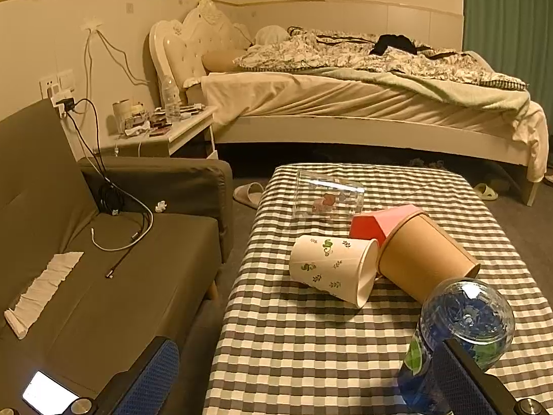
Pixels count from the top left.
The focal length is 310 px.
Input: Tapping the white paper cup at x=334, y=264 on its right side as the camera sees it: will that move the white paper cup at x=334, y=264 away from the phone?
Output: no
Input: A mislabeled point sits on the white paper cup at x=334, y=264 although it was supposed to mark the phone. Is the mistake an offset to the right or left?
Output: right
